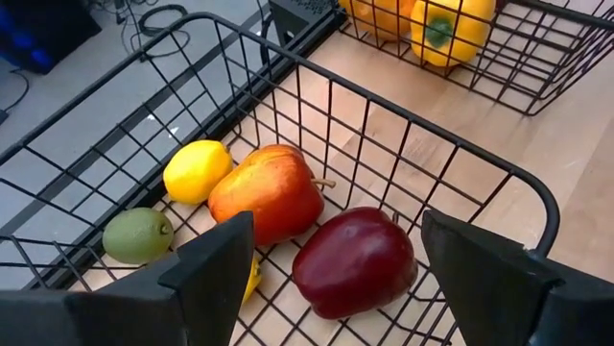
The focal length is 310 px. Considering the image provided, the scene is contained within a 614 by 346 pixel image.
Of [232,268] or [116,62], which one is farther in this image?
[116,62]

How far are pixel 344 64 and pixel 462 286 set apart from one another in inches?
12.74

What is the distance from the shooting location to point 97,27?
6.333 feet

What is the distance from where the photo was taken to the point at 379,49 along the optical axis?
369 millimetres

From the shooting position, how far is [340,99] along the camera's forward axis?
340 mm

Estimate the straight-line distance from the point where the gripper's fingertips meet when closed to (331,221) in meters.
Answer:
0.113

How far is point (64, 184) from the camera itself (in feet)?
4.696

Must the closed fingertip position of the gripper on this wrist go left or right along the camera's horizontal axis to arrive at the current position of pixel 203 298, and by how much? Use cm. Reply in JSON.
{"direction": "left", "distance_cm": 3.4}

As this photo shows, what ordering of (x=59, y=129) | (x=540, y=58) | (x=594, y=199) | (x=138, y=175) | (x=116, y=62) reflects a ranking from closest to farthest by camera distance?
(x=594, y=199), (x=540, y=58), (x=138, y=175), (x=59, y=129), (x=116, y=62)

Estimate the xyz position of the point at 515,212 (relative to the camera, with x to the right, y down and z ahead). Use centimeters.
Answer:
(17.3, 3.1, 25.9)

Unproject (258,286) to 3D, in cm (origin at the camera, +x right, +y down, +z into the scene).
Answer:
(-4.3, 9.3, 26.1)

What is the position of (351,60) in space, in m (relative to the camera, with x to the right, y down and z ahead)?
(0.050, -0.136, 0.366)

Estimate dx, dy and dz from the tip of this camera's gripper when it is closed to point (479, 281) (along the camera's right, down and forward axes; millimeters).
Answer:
(31, 7, -34)

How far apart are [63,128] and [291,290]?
6.176ft

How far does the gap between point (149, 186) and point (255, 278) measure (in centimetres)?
15.3

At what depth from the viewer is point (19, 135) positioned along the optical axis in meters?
1.625

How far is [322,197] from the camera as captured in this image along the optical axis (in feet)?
0.809

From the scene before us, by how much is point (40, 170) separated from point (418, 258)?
1870 mm

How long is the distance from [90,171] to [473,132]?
5.360 feet

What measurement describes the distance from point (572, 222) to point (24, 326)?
1.073 feet

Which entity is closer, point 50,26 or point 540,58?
point 540,58

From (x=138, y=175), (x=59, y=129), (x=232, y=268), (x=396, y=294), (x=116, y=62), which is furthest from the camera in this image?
(x=116, y=62)

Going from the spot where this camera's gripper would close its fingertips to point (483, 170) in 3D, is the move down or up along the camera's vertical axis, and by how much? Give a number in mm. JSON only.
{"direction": "up", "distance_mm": 24}

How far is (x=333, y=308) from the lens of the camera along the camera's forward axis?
20.2 cm

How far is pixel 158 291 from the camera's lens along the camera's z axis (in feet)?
0.188

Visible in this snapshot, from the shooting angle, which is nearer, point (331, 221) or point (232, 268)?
point (232, 268)

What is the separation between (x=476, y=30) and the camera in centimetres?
29.2
